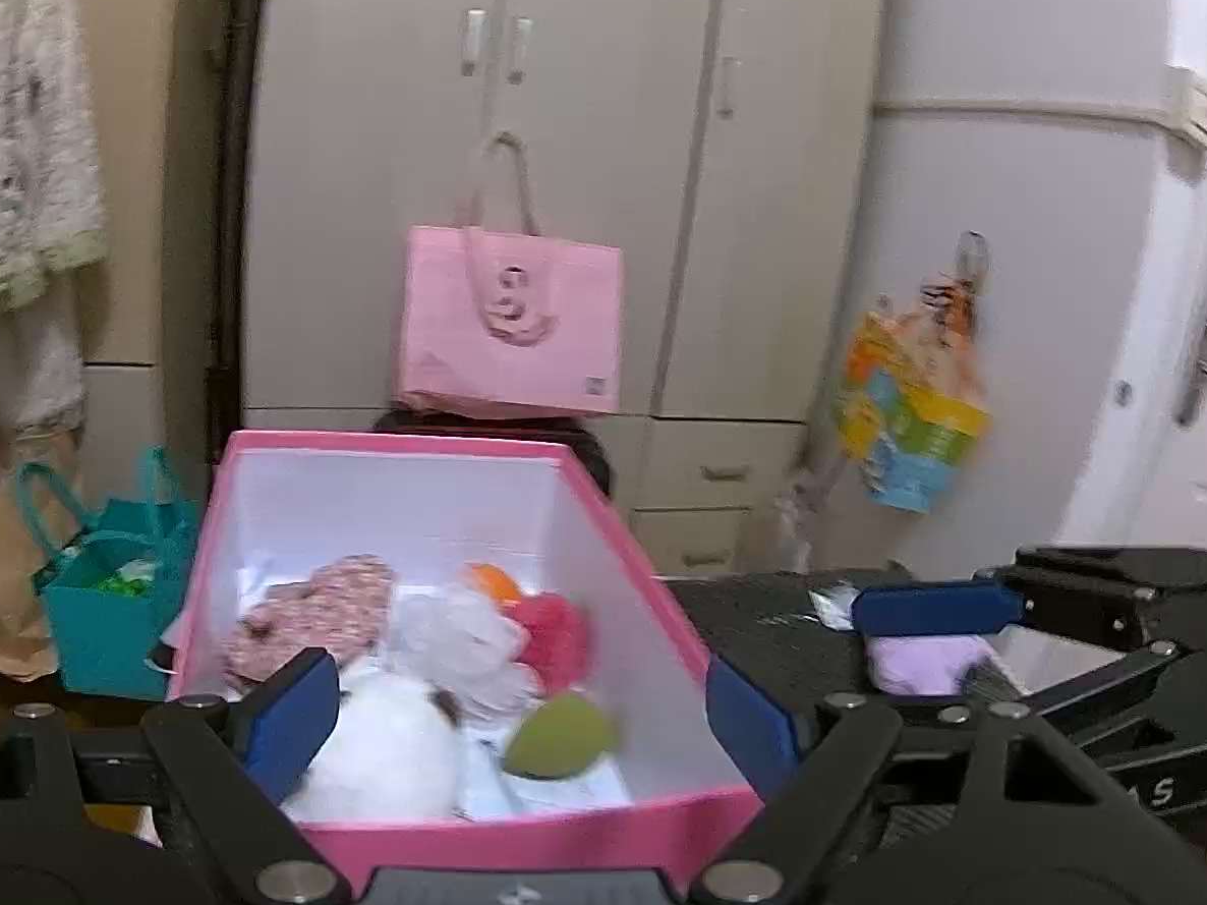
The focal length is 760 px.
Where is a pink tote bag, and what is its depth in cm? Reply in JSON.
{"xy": [513, 322], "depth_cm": 107.1}
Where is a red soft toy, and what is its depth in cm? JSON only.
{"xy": [558, 629], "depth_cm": 40.6}
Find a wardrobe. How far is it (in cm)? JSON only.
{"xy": [671, 22], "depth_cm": 102.5}
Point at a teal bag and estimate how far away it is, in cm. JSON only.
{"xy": [106, 629], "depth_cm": 91.7}
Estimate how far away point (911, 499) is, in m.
1.022
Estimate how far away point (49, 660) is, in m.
0.976
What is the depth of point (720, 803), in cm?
22.5
